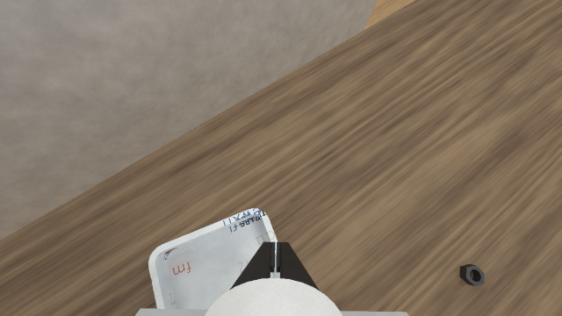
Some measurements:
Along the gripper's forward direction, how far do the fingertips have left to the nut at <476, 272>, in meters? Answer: About 0.047 meters.
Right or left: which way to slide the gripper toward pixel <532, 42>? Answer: Easy: right.
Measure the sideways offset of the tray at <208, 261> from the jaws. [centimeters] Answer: For the tray at <208, 261>: 6.4 centimeters left.
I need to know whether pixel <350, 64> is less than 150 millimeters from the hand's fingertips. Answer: nope
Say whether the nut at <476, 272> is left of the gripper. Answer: nope
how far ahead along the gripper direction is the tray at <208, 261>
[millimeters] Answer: It's 52 millimeters.
